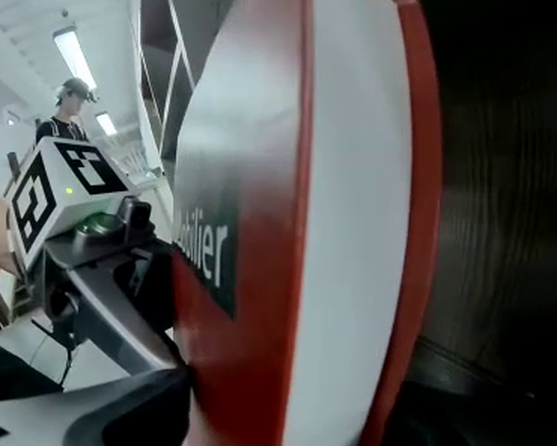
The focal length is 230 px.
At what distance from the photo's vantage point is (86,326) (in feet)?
0.335

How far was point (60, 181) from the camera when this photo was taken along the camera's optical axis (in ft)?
0.347

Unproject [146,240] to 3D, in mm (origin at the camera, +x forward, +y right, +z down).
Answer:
(180, -115, 13)

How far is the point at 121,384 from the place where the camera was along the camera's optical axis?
5.2cm

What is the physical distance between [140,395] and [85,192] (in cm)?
13.3

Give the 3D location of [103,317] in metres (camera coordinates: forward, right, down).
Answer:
(0.097, -0.097, 0.049)

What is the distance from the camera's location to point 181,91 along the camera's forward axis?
274 millimetres

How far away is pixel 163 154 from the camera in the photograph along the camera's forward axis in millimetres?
650

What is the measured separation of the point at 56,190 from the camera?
0.099 metres

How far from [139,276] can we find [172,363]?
88mm

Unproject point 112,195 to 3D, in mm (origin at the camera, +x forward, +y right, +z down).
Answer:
(146, -123, -24)

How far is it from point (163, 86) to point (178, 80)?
0.256 m

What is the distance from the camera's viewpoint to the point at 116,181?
16.3 cm

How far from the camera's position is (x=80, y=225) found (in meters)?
0.124

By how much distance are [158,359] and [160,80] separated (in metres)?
0.535

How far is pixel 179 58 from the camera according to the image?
0.197m

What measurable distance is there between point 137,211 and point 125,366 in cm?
11.7
